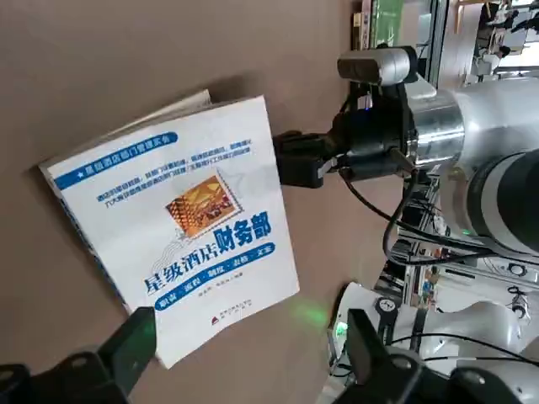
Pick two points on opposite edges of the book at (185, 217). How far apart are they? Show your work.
Actual size ~ 17.4 cm
Opposite edges: (101, 268), (275, 165)
Apparent size = sqrt((275 - 101)**2 + (268 - 165)**2) = 202 px
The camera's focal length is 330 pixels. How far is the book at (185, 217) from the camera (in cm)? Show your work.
Distance = focal length * actual size / apparent size = 330 * 17.4 / 202 = 28.4 cm
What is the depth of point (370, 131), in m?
0.33
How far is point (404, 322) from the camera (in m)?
0.75
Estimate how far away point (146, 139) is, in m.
0.25
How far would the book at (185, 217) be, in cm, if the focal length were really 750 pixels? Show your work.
Distance = focal length * actual size / apparent size = 750 * 17.4 / 202 = 64.6 cm
